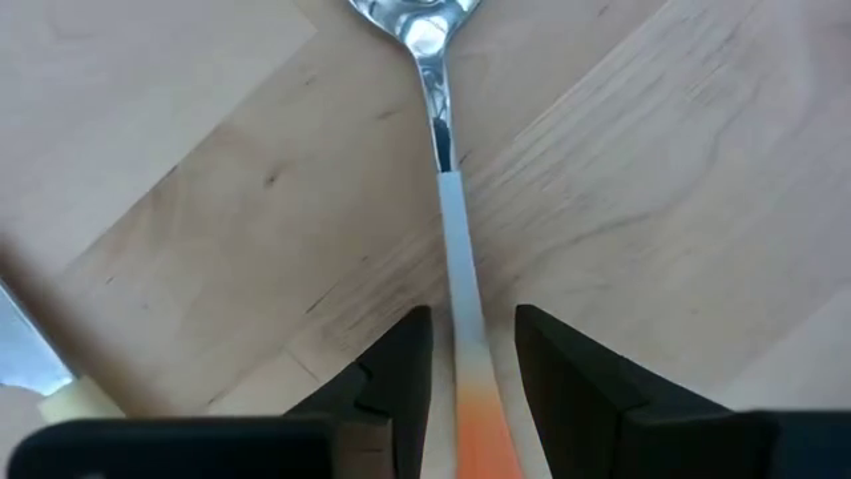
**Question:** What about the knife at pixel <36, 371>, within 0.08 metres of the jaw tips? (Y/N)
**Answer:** N

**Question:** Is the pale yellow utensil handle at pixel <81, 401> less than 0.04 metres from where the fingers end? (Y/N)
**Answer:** N

